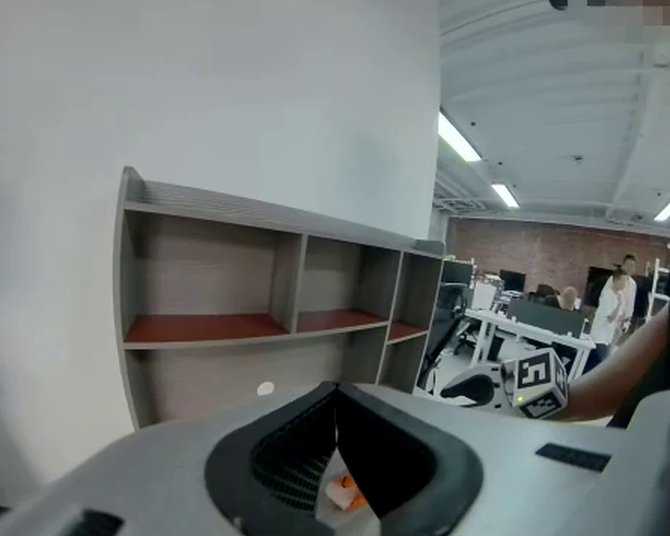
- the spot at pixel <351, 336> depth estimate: 755 mm.
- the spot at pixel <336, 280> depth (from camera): 672 mm.
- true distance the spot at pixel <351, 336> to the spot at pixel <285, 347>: 247 mm.
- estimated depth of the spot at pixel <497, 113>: 1853 mm.
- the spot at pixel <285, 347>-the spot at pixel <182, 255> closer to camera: The spot at pixel <182, 255>.
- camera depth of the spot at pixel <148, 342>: 294 mm.
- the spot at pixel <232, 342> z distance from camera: 382 mm.
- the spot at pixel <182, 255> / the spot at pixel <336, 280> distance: 412 mm.
